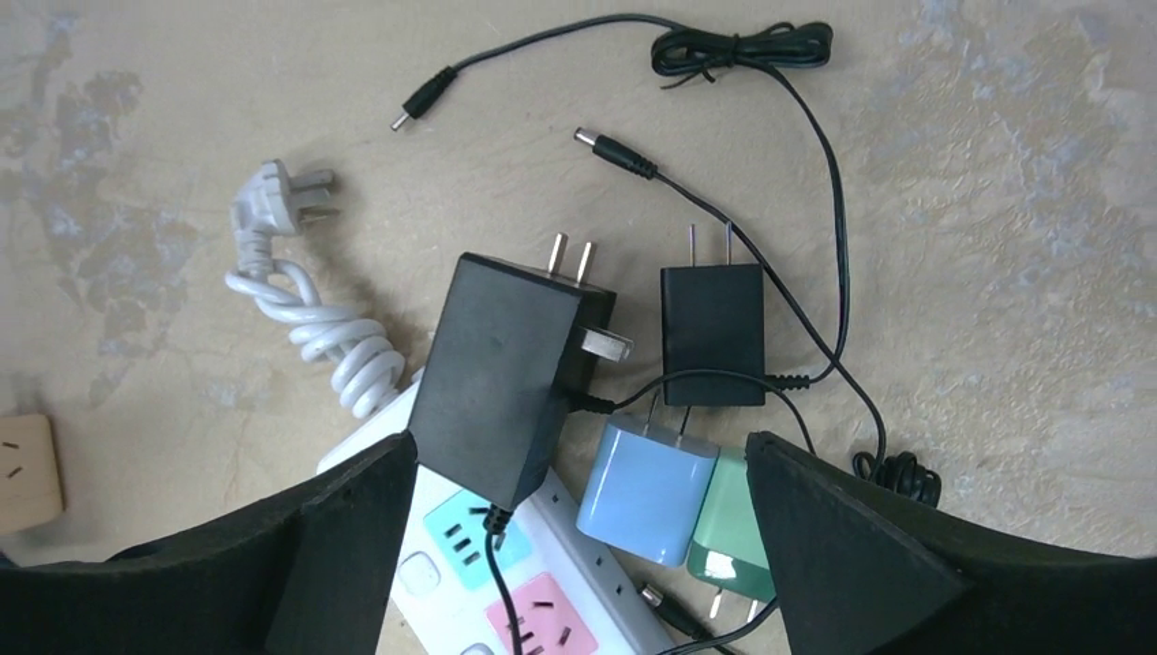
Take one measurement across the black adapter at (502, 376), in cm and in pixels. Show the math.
Physical size: about 7.4 cm
Edge pixels: (445, 476), (561, 275)
Size in pixels = sqrt((561 - 445)^2 + (476 - 275)^2) = 232 px
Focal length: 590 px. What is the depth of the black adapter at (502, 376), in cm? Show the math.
Depth = focal length * physical size / size in pixels = 590 * 7.4 / 232 = 18.8 cm
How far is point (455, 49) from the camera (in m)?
0.248
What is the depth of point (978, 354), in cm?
20.4
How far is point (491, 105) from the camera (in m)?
0.245
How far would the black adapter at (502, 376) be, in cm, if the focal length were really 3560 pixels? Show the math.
Depth = focal length * physical size / size in pixels = 3560 * 7.4 / 232 = 113.6 cm
